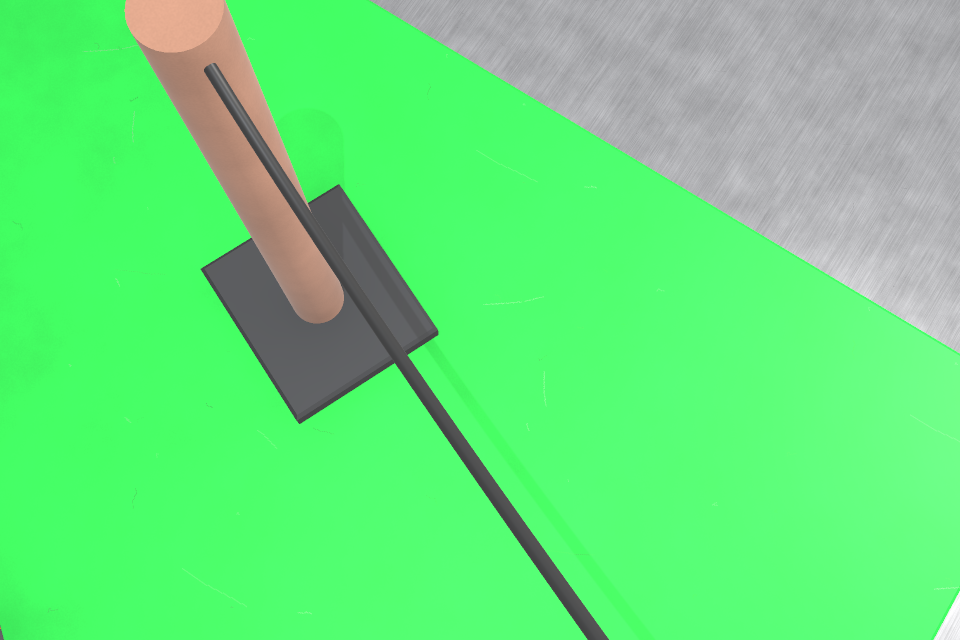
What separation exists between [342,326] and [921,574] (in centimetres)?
33.0

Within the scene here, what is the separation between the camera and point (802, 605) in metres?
0.606

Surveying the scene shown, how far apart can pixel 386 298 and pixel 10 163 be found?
23.3 cm

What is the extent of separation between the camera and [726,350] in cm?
64.0

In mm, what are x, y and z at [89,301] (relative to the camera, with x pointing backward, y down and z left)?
(-646, -10, 215)

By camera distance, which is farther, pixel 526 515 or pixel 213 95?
pixel 526 515

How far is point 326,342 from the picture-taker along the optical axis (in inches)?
24.60

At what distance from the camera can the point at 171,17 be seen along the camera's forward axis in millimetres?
332

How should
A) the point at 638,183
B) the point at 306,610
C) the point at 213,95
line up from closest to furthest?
the point at 213,95 → the point at 306,610 → the point at 638,183

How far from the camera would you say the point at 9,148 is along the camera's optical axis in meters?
0.669

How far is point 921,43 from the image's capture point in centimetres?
157.7

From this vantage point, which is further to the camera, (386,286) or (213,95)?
(386,286)

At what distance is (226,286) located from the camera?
633mm

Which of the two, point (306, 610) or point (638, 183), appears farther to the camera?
point (638, 183)

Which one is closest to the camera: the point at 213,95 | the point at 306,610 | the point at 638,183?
the point at 213,95

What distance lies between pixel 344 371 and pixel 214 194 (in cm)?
13.2

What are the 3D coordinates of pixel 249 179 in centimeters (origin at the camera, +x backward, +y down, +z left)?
(-42.5, -5.1, 8.4)

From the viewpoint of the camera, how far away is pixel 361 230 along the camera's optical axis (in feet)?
2.102

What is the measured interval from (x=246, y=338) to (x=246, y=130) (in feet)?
0.963

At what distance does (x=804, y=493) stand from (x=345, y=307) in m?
0.263

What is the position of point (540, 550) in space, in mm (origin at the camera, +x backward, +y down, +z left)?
(-297, 59, -15)

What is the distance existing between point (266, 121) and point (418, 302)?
0.791 feet

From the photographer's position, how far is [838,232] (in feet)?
4.953
